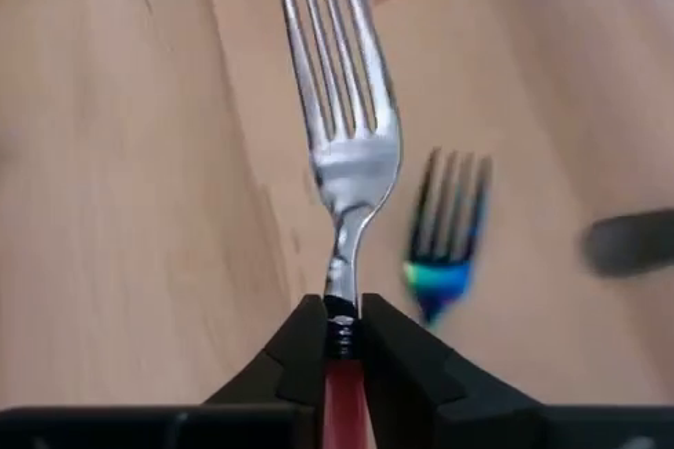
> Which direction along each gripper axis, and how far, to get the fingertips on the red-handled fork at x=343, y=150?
1 mm left, then 36 mm up, then 20 mm forward
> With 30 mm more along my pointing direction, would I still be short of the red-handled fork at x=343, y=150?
no
